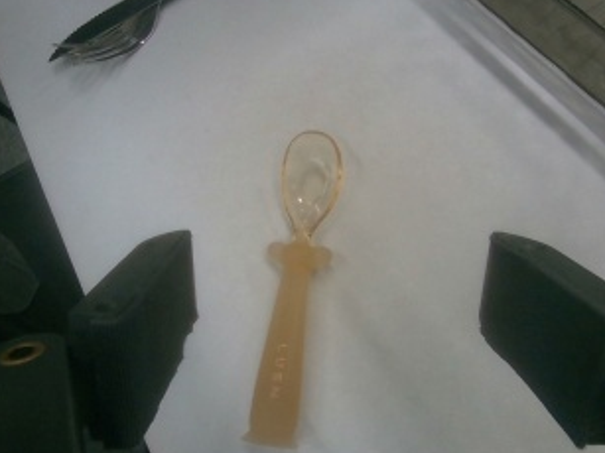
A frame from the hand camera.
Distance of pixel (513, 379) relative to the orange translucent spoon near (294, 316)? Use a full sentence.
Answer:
The vector from the orange translucent spoon near (294, 316) to pixel (513, 379) has a length of 3.4 in.
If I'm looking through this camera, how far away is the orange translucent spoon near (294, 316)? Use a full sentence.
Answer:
Seen from the camera, the orange translucent spoon near (294, 316) lies at a depth of 6.7 in.
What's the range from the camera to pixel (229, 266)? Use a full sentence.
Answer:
Along the camera's viewing axis, pixel (229, 266) is 7.6 in out.
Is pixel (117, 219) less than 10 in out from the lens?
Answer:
Yes.
